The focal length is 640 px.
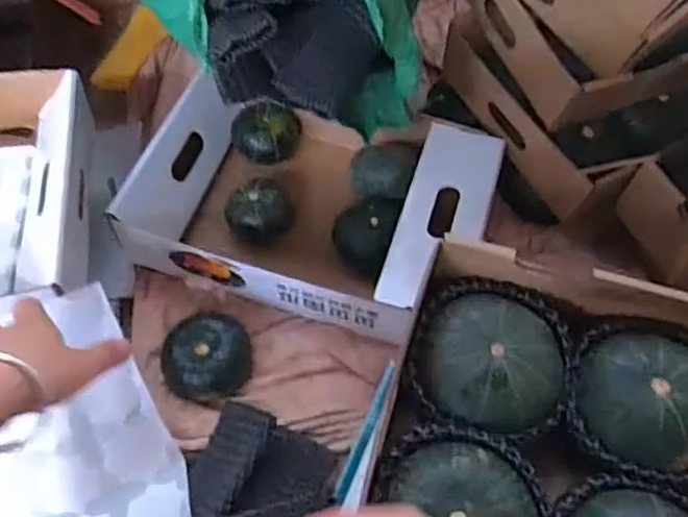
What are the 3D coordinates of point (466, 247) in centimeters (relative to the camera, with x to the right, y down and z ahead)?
(9.2, -0.8, 48.2)

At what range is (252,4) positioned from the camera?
58.8 cm

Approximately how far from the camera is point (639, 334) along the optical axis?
0.48 meters

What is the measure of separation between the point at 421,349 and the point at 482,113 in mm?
400

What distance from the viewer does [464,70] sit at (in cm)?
76.7

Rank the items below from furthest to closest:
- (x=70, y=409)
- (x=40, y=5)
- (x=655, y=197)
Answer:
(x=40, y=5) → (x=655, y=197) → (x=70, y=409)

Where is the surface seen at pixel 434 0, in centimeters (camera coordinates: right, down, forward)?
(14.3, -41.0, 102.0)

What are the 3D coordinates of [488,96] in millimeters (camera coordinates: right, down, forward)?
(170, -190, 754)

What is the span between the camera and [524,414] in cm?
45.1

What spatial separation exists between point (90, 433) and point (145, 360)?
9.6 cm

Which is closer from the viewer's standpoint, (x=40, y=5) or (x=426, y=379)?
(x=426, y=379)

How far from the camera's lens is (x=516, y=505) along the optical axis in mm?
412

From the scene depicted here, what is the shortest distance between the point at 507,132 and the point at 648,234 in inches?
7.62

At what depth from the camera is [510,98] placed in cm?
72.6

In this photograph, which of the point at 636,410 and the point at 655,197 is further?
the point at 655,197

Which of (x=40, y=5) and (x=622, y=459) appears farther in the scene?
(x=40, y=5)

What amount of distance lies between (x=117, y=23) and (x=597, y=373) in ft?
2.94

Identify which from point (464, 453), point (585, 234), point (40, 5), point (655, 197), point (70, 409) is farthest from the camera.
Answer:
point (40, 5)

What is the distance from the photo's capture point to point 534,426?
1.492ft

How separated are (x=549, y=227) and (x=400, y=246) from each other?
214 millimetres

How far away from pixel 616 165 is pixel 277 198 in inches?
14.25

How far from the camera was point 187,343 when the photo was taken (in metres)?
0.65

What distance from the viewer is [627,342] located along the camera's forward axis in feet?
1.55
